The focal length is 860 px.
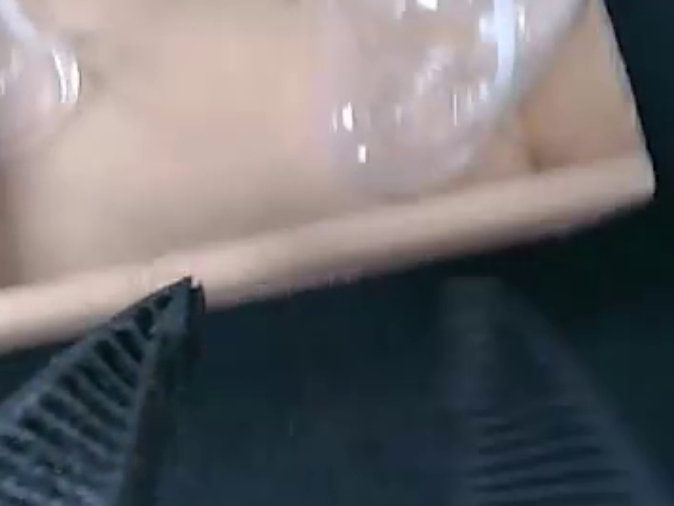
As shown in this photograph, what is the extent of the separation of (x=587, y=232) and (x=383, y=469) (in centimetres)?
7.4

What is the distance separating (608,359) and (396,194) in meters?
0.062

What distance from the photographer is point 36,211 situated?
0.205m

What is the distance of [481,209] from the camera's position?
0.534 ft

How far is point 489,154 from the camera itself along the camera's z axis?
0.213 meters

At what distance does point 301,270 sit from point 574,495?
0.080m

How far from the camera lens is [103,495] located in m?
0.091

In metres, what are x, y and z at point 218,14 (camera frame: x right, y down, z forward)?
(-0.030, -0.061, 0.214)

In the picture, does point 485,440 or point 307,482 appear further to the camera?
point 307,482

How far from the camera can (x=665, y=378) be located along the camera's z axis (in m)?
0.206

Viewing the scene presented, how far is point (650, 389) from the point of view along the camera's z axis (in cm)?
20.6

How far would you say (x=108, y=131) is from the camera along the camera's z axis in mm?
209

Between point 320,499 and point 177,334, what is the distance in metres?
0.093

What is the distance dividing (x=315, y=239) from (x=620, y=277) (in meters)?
0.085

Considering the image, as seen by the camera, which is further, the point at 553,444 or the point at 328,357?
the point at 328,357

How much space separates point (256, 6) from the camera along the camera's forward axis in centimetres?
21.4

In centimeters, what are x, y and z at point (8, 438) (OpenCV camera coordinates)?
(-3.7, 2.1, 9.6)

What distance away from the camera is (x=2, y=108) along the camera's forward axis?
0.203 meters

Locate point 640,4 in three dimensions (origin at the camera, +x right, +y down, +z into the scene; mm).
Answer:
(76, -63, 218)

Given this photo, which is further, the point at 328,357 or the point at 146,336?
the point at 328,357

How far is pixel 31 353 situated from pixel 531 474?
13.3 centimetres
